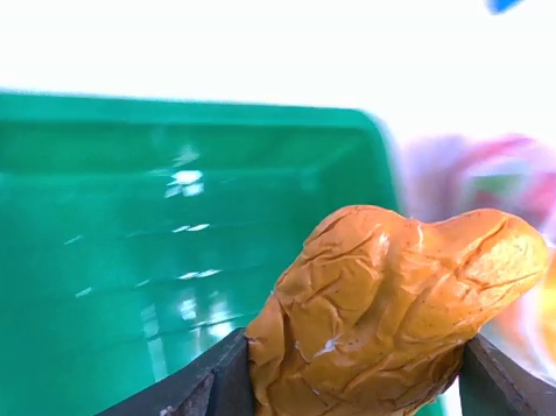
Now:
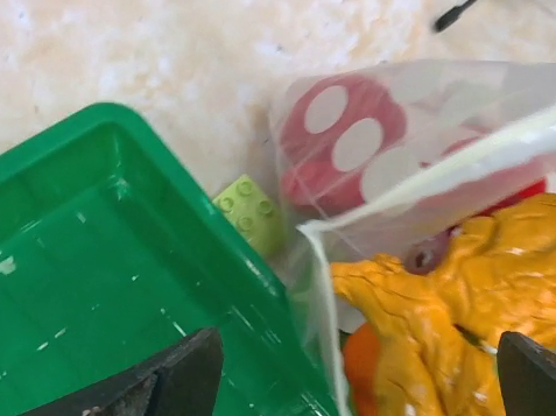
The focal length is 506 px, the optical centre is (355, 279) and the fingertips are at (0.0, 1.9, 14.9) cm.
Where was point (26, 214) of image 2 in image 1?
[245, 159]
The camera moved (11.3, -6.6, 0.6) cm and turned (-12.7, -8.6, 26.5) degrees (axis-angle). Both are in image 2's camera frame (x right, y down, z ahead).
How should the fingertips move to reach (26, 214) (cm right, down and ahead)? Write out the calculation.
Same point in image 1: (245, 159)
Lens distortion: small
Corrected for the turn = (245, 159) rotated by (12.7, 8.6, -26.5) degrees = (246, 90)
Disparity in x = 246 − 26 = 220 px
Pixels from centre = 246 − 355 = -109 px
Depth = (focal length × move right − pixels from centre × move ahead) / disparity = (506 × 11.3 − (-109) × 0.6) / 220 = (5717.8 − (-65.4)) / 220 = 5783.2 / 220 = 26.3 cm
Right of the camera ≈ -17.4 cm
Down from the camera ≈ -3.4 cm
Offset = (right, down, depth) − fingertips = (-17.4, -3.4, 26.3) − (0.0, 1.9, 14.9) = (-17.4, -5.3, 11.4) cm
Between the fingers? no
